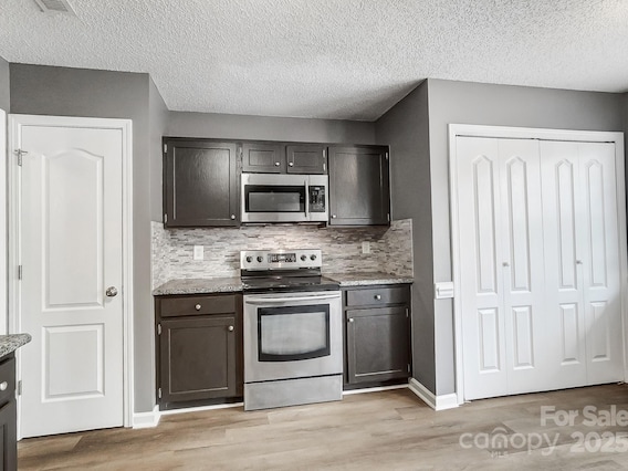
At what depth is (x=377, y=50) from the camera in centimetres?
232

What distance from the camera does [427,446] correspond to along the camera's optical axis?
2.20m

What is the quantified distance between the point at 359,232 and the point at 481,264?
1.30 metres

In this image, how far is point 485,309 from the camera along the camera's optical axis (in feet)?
9.26

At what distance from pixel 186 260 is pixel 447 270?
235cm

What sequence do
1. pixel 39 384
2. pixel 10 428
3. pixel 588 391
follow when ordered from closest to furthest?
pixel 10 428
pixel 39 384
pixel 588 391

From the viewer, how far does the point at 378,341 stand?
2987 millimetres

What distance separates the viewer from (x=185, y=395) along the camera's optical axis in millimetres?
2603

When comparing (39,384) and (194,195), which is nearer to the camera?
(39,384)

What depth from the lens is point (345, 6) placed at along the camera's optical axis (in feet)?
6.09

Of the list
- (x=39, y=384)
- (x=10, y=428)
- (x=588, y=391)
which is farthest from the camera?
(x=588, y=391)

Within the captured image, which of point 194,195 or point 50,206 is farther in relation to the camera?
point 194,195

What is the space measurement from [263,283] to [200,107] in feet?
5.84

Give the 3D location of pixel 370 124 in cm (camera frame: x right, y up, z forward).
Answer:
(61, 121, 379)

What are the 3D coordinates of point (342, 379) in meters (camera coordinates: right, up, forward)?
(0.23, -1.21, 2.89)

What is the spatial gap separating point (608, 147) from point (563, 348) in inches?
70.9

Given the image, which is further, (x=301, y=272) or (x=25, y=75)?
(x=301, y=272)

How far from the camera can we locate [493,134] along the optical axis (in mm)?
2850

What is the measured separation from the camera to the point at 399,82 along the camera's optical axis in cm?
283

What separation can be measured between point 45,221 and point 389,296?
8.76ft

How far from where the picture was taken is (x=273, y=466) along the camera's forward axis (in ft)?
6.57

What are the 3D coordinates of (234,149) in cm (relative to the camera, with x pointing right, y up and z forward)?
(-72, 78, 311)

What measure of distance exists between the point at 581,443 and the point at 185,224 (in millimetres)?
3218
